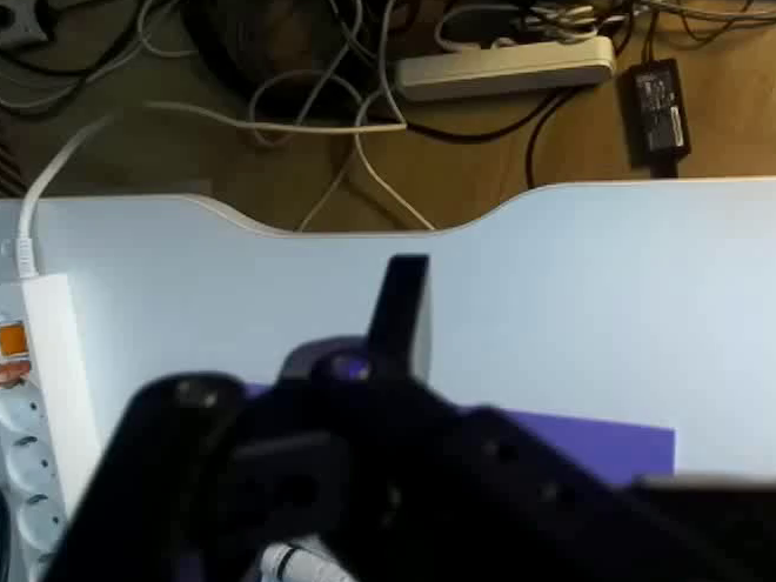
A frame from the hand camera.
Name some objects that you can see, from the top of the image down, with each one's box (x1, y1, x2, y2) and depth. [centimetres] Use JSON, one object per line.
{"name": "white power strip", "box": [395, 36, 615, 101], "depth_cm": 134.2}
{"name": "black power adapter", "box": [620, 59, 691, 178], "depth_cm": 134.1}
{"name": "white cable", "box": [15, 101, 430, 277], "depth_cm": 60.6}
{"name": "purple sheet", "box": [506, 410, 675, 486], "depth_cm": 54.3}

